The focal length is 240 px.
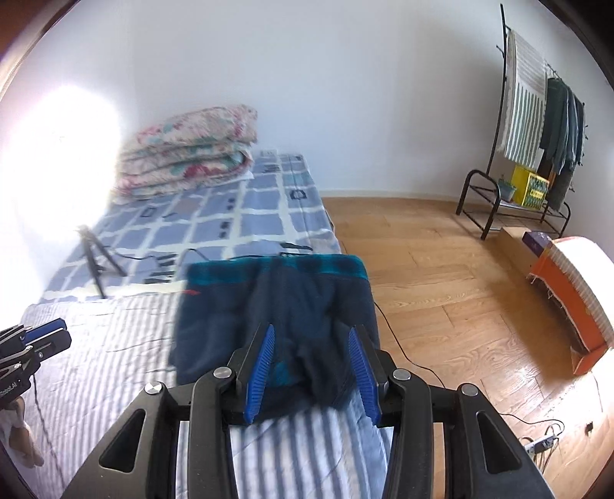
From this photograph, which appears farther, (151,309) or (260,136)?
(260,136)

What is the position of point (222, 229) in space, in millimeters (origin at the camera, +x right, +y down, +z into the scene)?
(-243, -97, 631)

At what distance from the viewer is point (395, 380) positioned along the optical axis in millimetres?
68

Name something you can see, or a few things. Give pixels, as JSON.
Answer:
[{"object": "folded dark garment", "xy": [276, 307]}]

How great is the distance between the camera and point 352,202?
1442 mm

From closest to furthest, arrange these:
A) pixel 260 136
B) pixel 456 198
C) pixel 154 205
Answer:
pixel 154 205 < pixel 260 136 < pixel 456 198

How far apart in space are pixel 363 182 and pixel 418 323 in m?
1.127

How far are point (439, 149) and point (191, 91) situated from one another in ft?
5.765

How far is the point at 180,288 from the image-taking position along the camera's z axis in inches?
17.79

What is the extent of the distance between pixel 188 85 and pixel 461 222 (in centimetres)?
192.6

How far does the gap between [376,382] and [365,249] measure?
1.048 m

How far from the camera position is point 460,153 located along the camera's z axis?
1471mm

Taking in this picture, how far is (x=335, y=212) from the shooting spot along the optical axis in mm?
1342

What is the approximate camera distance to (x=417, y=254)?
41.42 inches

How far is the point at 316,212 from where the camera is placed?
70.7cm

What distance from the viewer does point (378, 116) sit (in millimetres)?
1282

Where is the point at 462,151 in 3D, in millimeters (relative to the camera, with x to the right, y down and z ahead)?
(1249, -913, 1460)

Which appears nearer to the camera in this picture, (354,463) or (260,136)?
(354,463)
